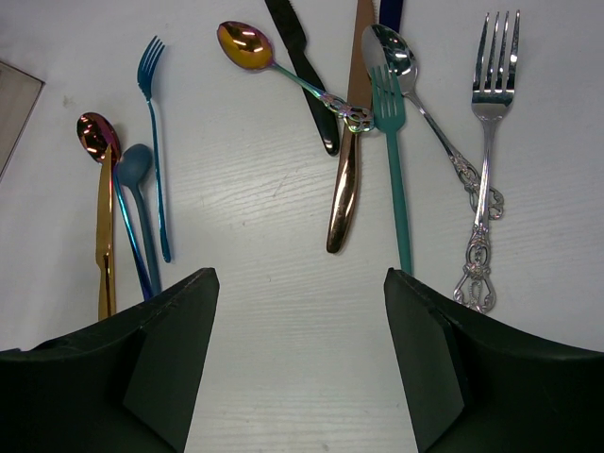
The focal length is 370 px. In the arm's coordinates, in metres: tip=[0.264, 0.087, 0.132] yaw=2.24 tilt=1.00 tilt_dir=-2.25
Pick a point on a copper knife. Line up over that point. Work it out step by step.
Copper knife: pixel (348, 160)
Going straight down, the gripper lands at: (361, 272)
Error right in the picture ≈ -0.005 m
Error up in the picture ≈ 0.083 m
Picture right, in the arm's axes = (cos(yaw), sin(yaw)) = (cos(2.24), sin(2.24)) = (-0.620, 0.784)
Picture up, in the arm's axes = (-sin(yaw), cos(yaw)) = (-0.784, -0.620)
Move = error right · picture right + error up · picture up = -0.005 · (-0.620, 0.784) + 0.083 · (-0.784, -0.620) = (-0.062, -0.055) m
Target = tip + move = (0.264, 0.087) + (-0.062, -0.055) = (0.202, 0.032) m
Length of the move = √((-0.062)² + (-0.055)²) = 0.083 m
Lined up to begin with (within 0.02 m)? 0.083 ≥ 0.02, so no
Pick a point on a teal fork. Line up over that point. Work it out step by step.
Teal fork: pixel (395, 170)
Going straight down, the gripper lands at: (361, 272)
Error right in the picture ≈ 0.028 m
Error up in the picture ≈ 0.072 m
Picture right, in the arm's axes = (cos(yaw), sin(yaw)) = (cos(2.24), sin(2.24)) = (-0.620, 0.784)
Picture up, in the arm's axes = (-sin(yaw), cos(yaw)) = (-0.784, -0.620)
Move = error right · picture right + error up · picture up = 0.028 · (-0.620, 0.784) + 0.072 · (-0.784, -0.620) = (-0.074, -0.023) m
Target = tip + move = (0.264, 0.087) + (-0.074, -0.023) = (0.190, 0.064) m
Length of the move = √((-0.074)² + (-0.023)²) = 0.077 m
Lined up to begin with (within 0.02 m)? 0.077 ≥ 0.02, so no
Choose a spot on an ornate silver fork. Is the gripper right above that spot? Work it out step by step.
Ornate silver fork: pixel (491, 105)
Going straight down, the gripper lands at: (361, 272)
Error right in the picture ≈ 0.093 m
Error up in the picture ≈ 0.113 m
Picture right, in the arm's axes = (cos(yaw), sin(yaw)) = (cos(2.24), sin(2.24)) = (-0.620, 0.784)
Picture up, in the arm's axes = (-sin(yaw), cos(yaw)) = (-0.784, -0.620)
Move = error right · picture right + error up · picture up = 0.093 · (-0.620, 0.784) + 0.113 · (-0.784, -0.620) = (-0.146, 0.003) m
Target = tip + move = (0.264, 0.087) + (-0.146, 0.003) = (0.118, 0.090) m
Length of the move = √((-0.146)² + 0.003²) = 0.146 m
Lined up (within 0.02 m)? 0.146 ≥ 0.02, so no
